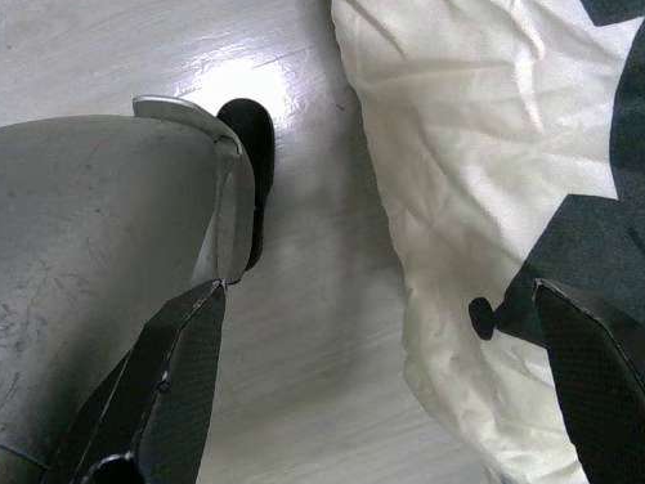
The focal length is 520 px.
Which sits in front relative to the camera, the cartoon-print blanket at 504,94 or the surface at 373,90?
The cartoon-print blanket at 504,94

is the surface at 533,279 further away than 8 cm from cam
Yes

